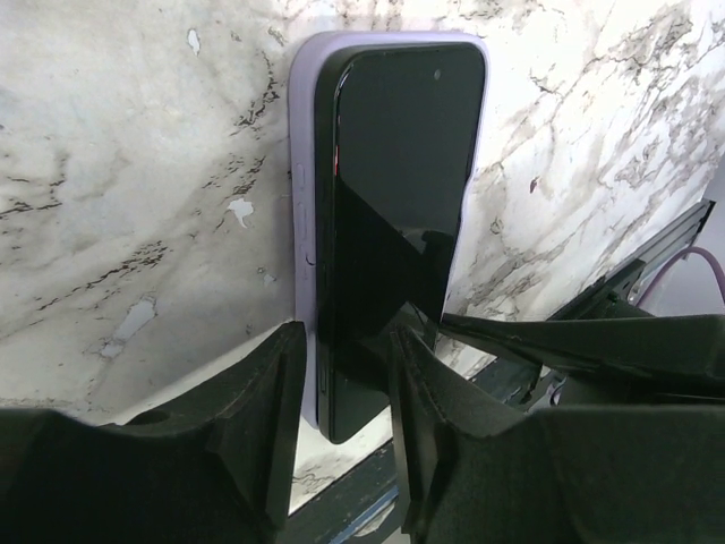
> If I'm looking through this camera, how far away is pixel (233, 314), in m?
Estimated at 0.142 metres.
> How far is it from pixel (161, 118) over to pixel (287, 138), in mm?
roughly 35 millimetres
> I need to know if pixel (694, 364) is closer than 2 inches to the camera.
No
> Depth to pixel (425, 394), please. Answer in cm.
I'd estimate 8.5 centimetres.
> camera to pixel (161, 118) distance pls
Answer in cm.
Looks like 10.1 centimetres.
